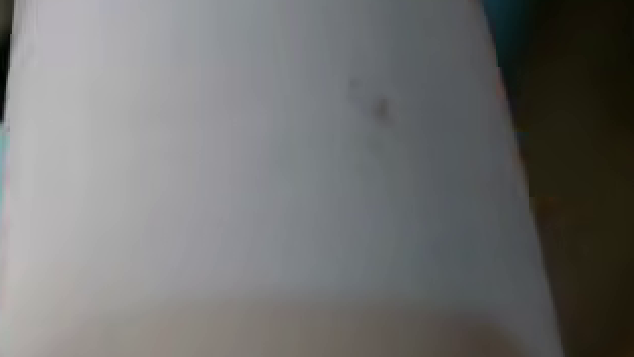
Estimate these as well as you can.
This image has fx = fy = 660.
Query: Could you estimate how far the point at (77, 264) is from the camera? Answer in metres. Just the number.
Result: 0.063
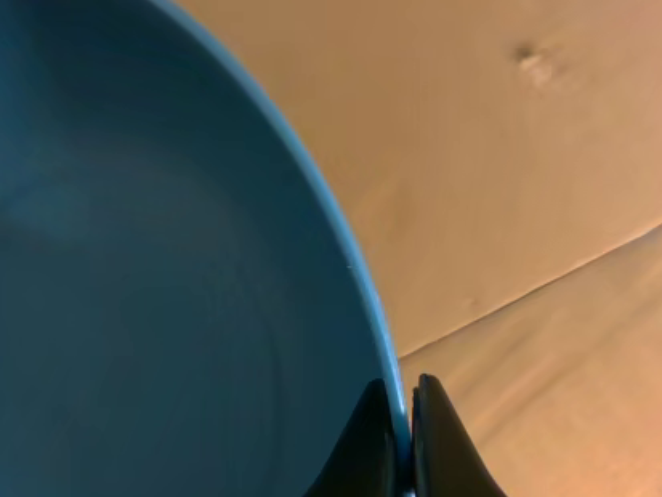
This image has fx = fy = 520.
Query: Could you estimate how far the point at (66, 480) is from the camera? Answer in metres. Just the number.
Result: 0.152
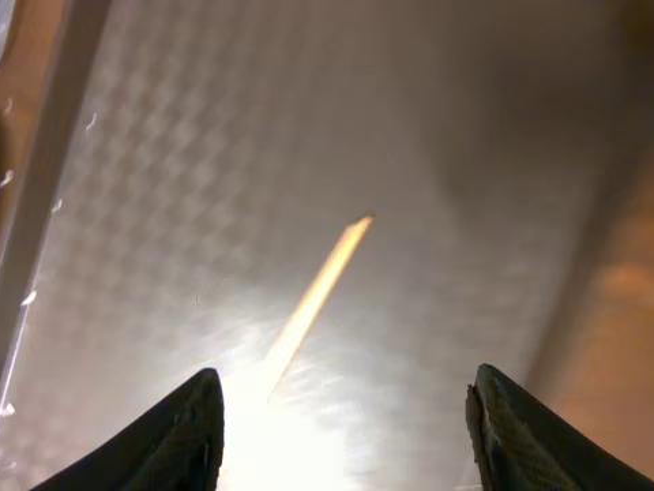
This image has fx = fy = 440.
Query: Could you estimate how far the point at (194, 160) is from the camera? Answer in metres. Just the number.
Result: 0.242
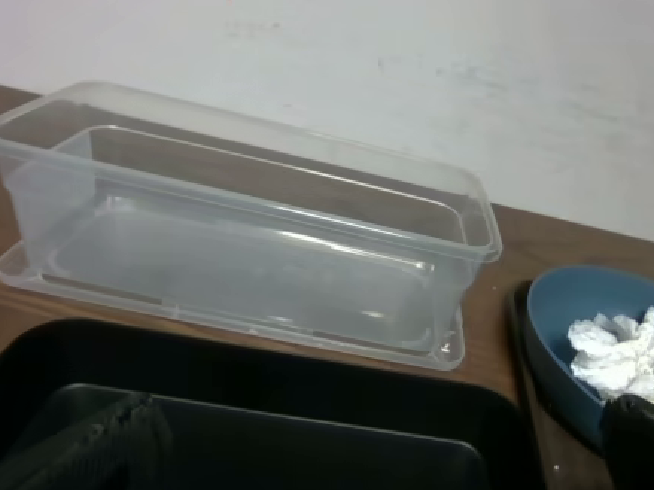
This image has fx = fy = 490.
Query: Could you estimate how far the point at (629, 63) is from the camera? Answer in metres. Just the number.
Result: 0.497
